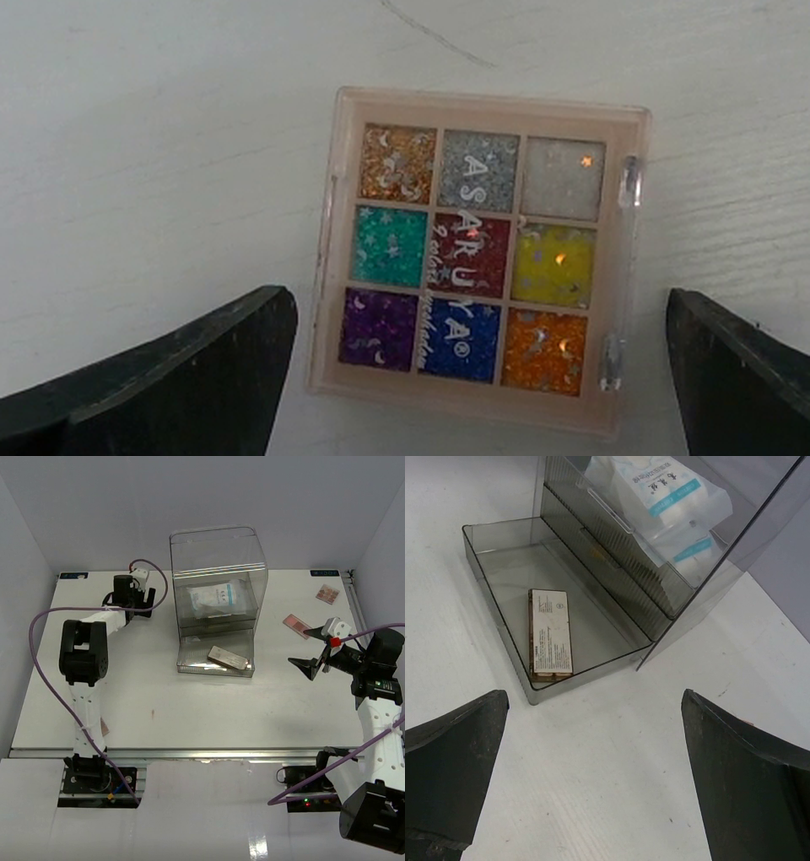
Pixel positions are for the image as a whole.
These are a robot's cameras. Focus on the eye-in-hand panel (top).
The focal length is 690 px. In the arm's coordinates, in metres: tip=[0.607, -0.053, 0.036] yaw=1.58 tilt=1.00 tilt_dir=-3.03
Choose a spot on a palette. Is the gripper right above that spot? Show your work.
Palette: pixel (473, 261)
Going straight down, the gripper lands at: (482, 306)
Error right in the image ≈ -0.002 m
Error up in the image ≈ 0.010 m
Image right, in the arm's axes = (cos(yaw), sin(yaw)) = (cos(1.58), sin(1.58)) = (-0.009, 1.000)
Image up, in the arm's axes = (-sin(yaw), cos(yaw)) = (-1.000, -0.009)
Move = error right · image right + error up · image up = -0.002 · (-0.009, 1.000) + 0.010 · (-1.000, -0.009) = (-0.010, -0.002) m
Target = tip + move = (0.607, -0.053) + (-0.010, -0.002) = (0.597, -0.055) m
Distance to move = √((-0.010)² + (-0.002)²) = 0.010 m
Lined up (within 0.02 m)? 0.010 < 0.02, so yes
